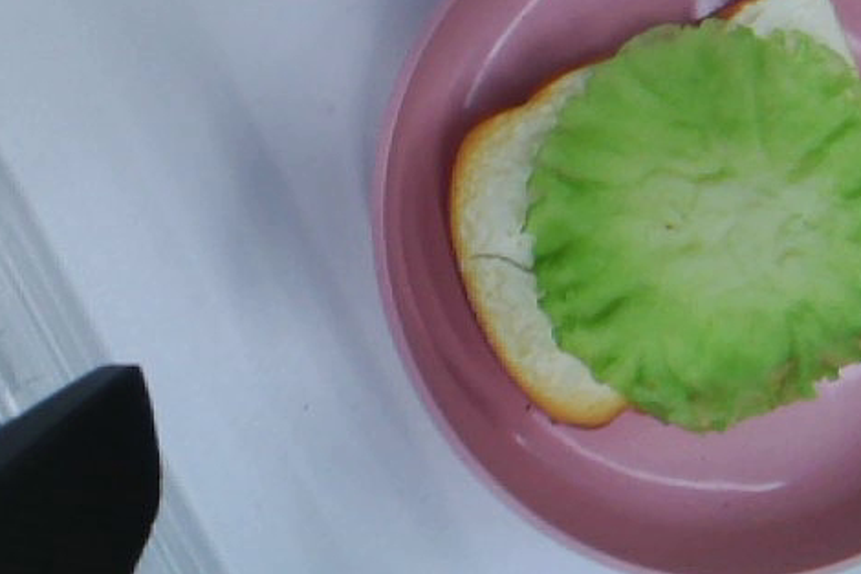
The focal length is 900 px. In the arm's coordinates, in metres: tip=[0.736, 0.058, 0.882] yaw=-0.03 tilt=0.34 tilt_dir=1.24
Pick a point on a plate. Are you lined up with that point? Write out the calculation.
Plate: at (764, 501)
Going straight down, the gripper lands at: (458, 277)
Gap right in the picture ~ 0.095 m
Gap up in the picture ~ -0.070 m
Picture right, in the arm's axes = (cos(yaw), sin(yaw)) = (cos(-0.03), sin(-0.03)) = (1.000, -0.030)
Picture up, in the arm's axes = (-sin(yaw), cos(yaw)) = (0.030, 1.000)
Move = gap right * picture right + gap up * picture up = 0.095 * (1.000, -0.030) + (-0.070) * (0.030, 1.000) = (0.093, -0.073) m
Goal = tip + move = (0.736, 0.058) + (0.093, -0.073) = (0.829, -0.015) m
Distance to move = sqrt(0.093**2 + (-0.073)**2) = 0.118 m
Lined up (within 0.02 m)? 0.118 >= 0.02, so no
